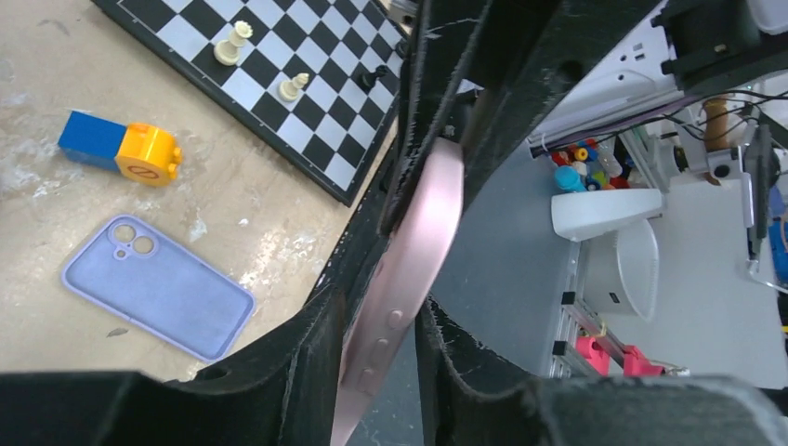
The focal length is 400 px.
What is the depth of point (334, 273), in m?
0.488
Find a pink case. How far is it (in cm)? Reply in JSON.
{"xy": [412, 260], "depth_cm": 10.6}
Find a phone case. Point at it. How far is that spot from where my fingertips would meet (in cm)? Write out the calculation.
Where the fingertips would meet: at (378, 292), depth ~ 14.8 cm
Phone case: at (149, 282), depth ~ 35.6 cm
Forward = object depth - fingertip depth = 35.6 - 14.8 = 20.8 cm
Right of the fingertips ~ -21.8 cm
Down from the fingertips ~ 2.6 cm
Straight-line distance = sqrt(forward**2 + right**2 + down**2) = sqrt(20.8**2 + (-21.8)**2 + 2.6**2) = 30.2 cm
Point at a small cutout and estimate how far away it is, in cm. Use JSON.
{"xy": [143, 243], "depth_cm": 35.9}
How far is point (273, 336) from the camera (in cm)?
9.4
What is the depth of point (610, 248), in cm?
101.4
